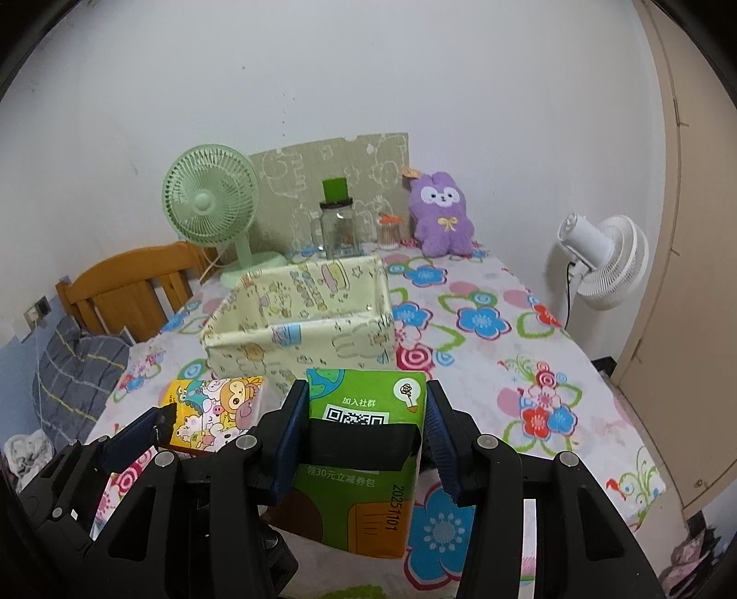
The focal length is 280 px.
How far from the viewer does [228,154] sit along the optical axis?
0.415 meters

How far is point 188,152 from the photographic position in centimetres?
39.1

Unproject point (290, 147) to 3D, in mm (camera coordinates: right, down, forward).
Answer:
(-186, -415, 593)

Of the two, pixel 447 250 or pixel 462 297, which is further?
pixel 447 250

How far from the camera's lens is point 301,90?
51.1 cm

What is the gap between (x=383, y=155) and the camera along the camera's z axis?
2.011ft

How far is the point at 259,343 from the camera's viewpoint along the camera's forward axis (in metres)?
0.251

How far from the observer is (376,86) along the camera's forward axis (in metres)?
0.514

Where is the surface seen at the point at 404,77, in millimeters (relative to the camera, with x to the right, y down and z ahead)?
(91, -572, 499)

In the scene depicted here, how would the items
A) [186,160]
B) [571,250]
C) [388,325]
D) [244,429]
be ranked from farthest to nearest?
[571,250] → [186,160] → [388,325] → [244,429]

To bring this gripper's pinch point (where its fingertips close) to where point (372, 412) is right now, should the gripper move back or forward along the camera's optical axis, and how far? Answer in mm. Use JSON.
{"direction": "back", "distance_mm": 31}

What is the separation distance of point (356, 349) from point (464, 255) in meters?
0.434

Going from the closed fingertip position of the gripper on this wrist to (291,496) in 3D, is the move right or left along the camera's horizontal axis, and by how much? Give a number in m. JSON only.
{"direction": "left", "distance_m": 0.029}

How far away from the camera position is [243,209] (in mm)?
479

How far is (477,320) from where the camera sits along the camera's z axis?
1.267 ft

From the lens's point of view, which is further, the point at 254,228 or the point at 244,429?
the point at 254,228

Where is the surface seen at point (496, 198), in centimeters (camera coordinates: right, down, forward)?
(35.2, -31.9, 66.6)

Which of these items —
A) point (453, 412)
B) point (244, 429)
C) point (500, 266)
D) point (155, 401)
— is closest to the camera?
point (453, 412)

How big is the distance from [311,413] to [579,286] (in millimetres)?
815

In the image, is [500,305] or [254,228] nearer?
[500,305]

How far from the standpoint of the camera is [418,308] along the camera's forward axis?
1.418 feet

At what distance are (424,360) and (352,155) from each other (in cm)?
53.3

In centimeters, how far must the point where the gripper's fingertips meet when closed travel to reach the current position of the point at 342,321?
12.5

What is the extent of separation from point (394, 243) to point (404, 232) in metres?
0.079

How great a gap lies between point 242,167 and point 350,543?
55.1 cm

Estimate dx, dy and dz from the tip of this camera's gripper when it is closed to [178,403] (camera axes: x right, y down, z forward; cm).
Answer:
(-10.9, 1.4, 0.3)

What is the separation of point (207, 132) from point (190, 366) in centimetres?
60.2
